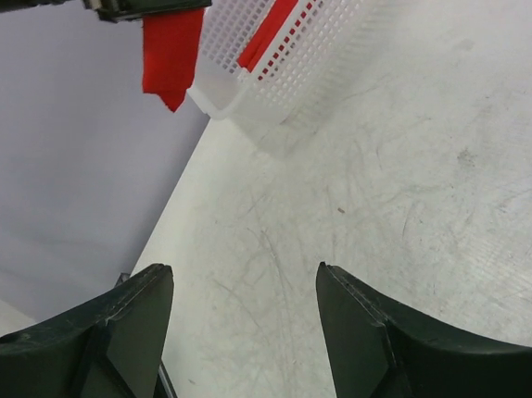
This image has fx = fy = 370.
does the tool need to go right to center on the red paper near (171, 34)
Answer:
No.
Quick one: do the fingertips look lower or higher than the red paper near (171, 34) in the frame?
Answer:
Lower.
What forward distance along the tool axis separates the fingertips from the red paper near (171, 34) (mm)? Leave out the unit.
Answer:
250
